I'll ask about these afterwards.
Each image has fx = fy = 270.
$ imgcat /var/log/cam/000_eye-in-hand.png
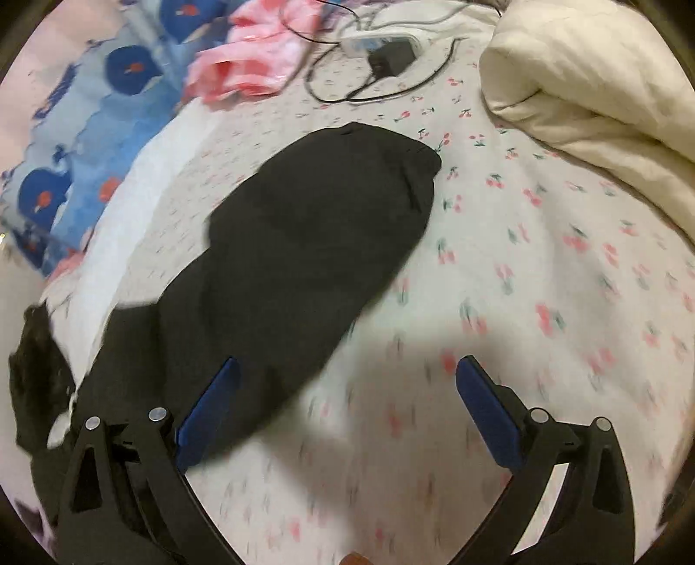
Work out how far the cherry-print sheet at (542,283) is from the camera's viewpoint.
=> 11 centimeters
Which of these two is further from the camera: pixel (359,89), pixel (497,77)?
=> pixel (359,89)
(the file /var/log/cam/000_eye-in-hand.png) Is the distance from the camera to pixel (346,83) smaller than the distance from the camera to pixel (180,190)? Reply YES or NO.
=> YES
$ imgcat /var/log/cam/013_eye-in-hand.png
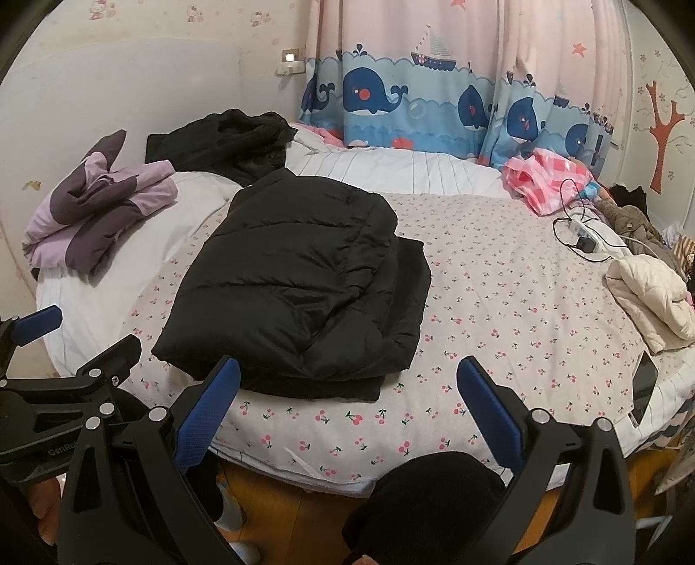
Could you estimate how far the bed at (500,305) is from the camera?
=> 42 centimeters
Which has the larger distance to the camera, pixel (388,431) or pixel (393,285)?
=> pixel (393,285)
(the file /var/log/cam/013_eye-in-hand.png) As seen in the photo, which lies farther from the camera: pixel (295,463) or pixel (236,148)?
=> pixel (236,148)
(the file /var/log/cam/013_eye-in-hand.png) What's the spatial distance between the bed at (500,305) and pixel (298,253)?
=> 36 centimeters
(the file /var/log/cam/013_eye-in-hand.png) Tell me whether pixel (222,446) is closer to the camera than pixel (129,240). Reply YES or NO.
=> YES
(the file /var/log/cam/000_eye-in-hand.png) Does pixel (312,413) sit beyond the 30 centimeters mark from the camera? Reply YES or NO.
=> NO
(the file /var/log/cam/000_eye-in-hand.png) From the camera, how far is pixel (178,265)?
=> 28 centimeters
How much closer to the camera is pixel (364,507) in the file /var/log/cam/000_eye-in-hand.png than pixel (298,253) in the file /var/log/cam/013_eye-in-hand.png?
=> 18 centimeters
